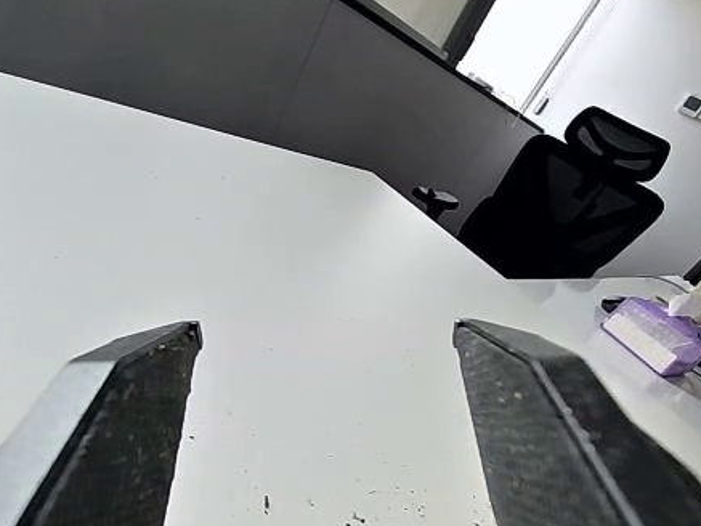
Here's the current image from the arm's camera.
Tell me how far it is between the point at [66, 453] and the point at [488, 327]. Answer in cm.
7.1 cm
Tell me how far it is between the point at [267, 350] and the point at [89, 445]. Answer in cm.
20.7 cm
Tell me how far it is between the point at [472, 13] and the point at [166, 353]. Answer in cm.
196.1 cm
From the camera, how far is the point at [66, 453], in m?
0.054 m
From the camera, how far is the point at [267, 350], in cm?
26.2 cm
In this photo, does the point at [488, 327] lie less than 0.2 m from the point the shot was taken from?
Yes
